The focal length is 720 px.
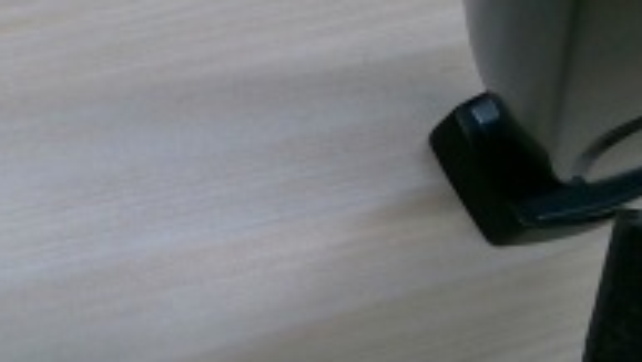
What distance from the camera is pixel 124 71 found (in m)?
0.226

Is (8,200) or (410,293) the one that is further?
(410,293)

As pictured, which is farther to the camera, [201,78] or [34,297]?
[201,78]

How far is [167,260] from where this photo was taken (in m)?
0.202

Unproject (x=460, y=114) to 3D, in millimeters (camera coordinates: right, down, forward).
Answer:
(42, -20, 241)

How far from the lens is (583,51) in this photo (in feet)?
0.483

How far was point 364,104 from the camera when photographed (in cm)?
25.0

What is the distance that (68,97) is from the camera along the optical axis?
0.705 ft

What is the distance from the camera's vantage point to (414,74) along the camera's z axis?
26.4 centimetres

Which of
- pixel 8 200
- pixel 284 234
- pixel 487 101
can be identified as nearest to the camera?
pixel 8 200

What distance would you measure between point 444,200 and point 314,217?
0.045 m

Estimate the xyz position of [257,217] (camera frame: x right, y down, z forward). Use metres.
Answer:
(-0.020, 0.011, 0.218)

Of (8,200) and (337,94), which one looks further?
(337,94)

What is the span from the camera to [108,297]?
19.1 centimetres

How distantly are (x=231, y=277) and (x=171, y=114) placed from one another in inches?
2.21

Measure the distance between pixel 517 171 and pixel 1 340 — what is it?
160 millimetres

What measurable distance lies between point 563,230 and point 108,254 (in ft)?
0.467

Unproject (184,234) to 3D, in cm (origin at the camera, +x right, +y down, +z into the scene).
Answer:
(-4.0, 1.5, 20.7)

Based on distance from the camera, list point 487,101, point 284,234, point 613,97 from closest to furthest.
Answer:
point 613,97
point 284,234
point 487,101

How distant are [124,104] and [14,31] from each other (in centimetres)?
4.3

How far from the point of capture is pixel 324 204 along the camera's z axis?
0.228 m

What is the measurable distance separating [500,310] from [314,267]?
0.059 metres

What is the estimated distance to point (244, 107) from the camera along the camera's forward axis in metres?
0.234
